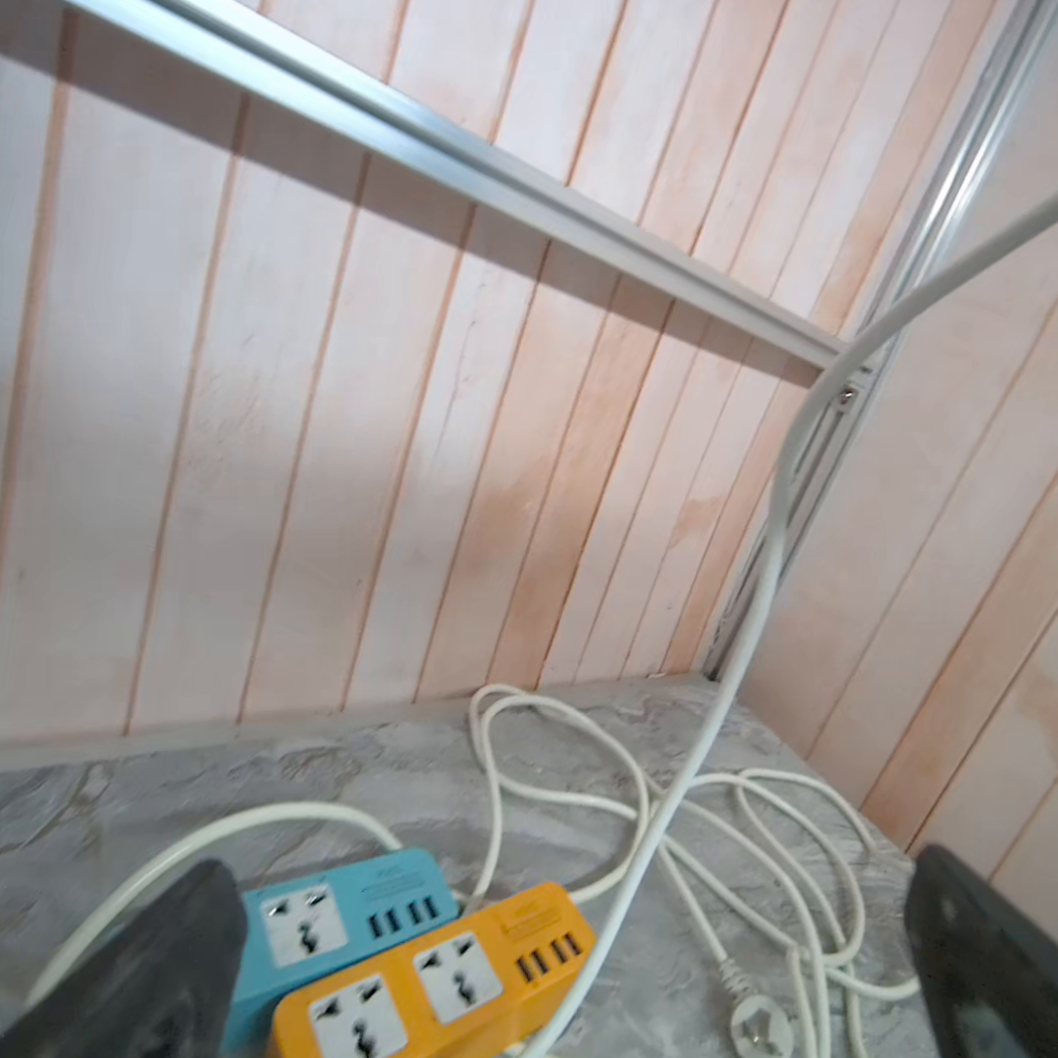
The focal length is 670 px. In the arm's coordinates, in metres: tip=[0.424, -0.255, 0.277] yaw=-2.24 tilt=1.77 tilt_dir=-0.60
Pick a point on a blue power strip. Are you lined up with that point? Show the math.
Blue power strip: at (337, 917)
Going straight down, the gripper lands: below the image
Error right in the image ~ -0.045 m
Error up in the image ~ 0.190 m
Image right, in the arm's axes = (cos(yaw), sin(yaw)) = (cos(-2.24), sin(-2.24)) = (-0.620, -0.784)
Image up, in the arm's axes = (-sin(yaw), cos(yaw)) = (0.784, -0.620)
Move = error right * image right + error up * image up = -0.045 * (-0.620, -0.784) + 0.190 * (0.784, -0.620) = (0.177, -0.083) m
Target = tip + move = (0.424, -0.255) + (0.177, -0.083) = (0.601, -0.338) m
Length of the move = sqrt(0.177**2 + (-0.083)**2) = 0.195 m
Lined up (within 0.02 m)? 0.195 >= 0.02, so no
